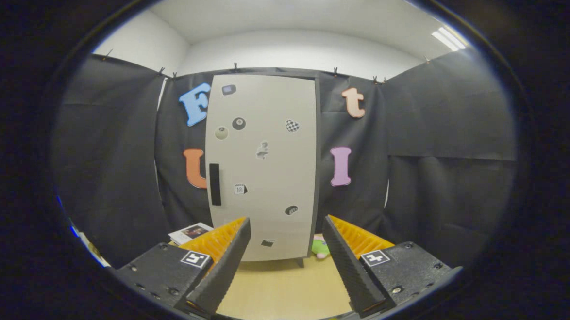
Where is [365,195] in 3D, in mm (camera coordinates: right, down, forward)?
(651, 328, 1144)

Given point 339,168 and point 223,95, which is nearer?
point 223,95

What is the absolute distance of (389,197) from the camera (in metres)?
1.11

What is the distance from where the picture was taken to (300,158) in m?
0.54

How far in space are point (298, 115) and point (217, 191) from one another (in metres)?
0.41

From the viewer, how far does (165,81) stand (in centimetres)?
96.2

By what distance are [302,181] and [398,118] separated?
1.07m

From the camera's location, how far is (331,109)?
43.75 inches

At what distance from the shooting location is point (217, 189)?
50.0 cm

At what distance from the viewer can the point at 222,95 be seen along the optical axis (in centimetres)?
48.1

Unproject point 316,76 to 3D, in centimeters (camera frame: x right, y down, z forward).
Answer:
(12.2, -37.1, 53.2)

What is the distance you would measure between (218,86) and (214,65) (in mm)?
980

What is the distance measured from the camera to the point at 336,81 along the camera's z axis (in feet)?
3.69

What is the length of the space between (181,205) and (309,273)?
1.01 m

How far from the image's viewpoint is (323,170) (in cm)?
111.2

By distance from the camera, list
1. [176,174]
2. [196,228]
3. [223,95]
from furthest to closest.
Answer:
[176,174], [196,228], [223,95]

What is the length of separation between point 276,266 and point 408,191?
1069 mm

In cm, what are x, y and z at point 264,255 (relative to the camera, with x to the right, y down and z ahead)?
(-8.6, 46.1, 55.4)

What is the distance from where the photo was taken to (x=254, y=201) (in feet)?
1.73

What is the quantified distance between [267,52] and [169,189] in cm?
154.9

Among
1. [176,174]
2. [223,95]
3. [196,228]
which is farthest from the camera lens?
[176,174]

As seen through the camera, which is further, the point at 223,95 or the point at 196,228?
the point at 196,228

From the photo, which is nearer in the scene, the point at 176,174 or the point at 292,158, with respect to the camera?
the point at 292,158
